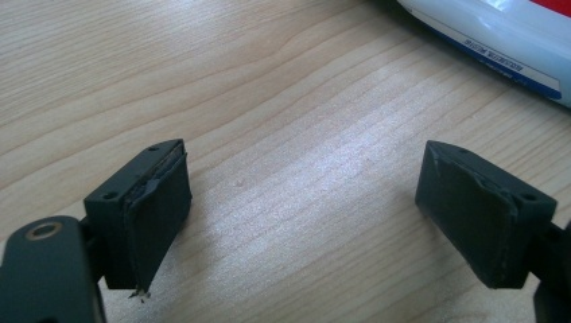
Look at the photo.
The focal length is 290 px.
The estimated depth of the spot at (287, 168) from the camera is 11.1 centimetres.
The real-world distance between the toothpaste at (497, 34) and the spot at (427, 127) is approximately 4.3 centimetres.
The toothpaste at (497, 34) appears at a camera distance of 11.2 centimetres.
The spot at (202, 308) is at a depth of 9.1 centimetres.
